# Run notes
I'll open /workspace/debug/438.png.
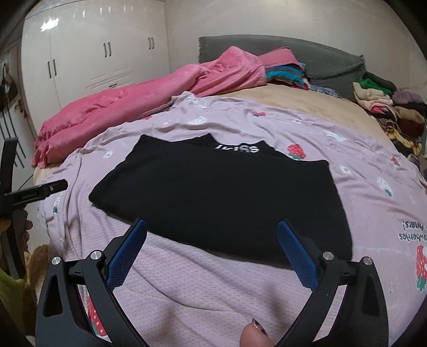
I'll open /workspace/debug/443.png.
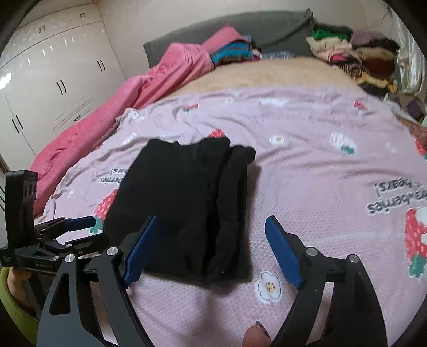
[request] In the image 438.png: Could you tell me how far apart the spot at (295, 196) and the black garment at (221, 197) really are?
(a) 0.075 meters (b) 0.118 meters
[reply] (b) 0.118 meters
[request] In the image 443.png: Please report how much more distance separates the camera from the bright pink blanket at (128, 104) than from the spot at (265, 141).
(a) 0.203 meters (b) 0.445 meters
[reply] (b) 0.445 meters
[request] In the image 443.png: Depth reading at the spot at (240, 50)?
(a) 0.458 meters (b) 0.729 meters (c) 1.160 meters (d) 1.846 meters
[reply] (c) 1.160 meters
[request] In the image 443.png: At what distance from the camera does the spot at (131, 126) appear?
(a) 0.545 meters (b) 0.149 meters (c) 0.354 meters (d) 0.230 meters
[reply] (a) 0.545 meters
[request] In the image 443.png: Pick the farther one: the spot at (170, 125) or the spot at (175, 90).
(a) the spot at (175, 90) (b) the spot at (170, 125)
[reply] (a) the spot at (175, 90)
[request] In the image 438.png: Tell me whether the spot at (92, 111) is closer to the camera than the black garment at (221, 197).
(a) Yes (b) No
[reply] (b) No
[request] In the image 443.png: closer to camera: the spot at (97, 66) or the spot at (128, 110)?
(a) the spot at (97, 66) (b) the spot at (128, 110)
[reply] (b) the spot at (128, 110)
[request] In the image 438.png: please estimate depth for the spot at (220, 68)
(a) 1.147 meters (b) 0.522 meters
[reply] (a) 1.147 meters
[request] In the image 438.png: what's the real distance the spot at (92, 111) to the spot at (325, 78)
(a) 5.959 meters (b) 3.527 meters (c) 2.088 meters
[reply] (c) 2.088 meters
